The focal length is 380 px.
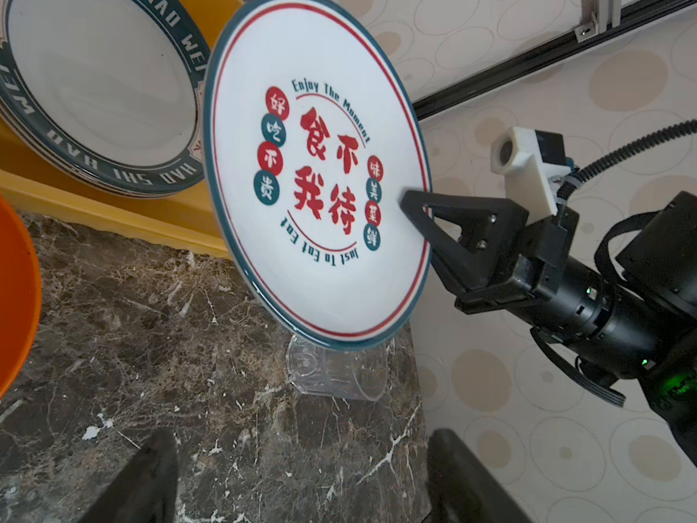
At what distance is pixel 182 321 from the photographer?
32.2 cm

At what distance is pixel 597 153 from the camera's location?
727mm

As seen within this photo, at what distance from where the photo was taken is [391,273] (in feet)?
0.886

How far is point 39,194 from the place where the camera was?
0.176 meters

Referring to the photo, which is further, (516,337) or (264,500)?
(516,337)

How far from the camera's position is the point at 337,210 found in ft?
0.785

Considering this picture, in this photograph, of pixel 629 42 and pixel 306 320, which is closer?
pixel 306 320

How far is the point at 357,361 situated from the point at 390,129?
0.364 meters

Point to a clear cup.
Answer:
(339,375)

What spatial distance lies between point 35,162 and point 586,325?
39.3 centimetres

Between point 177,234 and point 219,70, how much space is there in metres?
0.120

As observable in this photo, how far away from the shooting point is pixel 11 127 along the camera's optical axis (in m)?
0.201

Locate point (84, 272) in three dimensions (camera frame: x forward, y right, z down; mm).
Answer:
(256, -191, 7)

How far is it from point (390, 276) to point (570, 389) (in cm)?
59.4

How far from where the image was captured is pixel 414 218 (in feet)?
0.955

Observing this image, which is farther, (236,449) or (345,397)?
(345,397)

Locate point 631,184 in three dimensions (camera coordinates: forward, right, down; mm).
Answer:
(700, 463, -124)

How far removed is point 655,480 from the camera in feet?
2.151
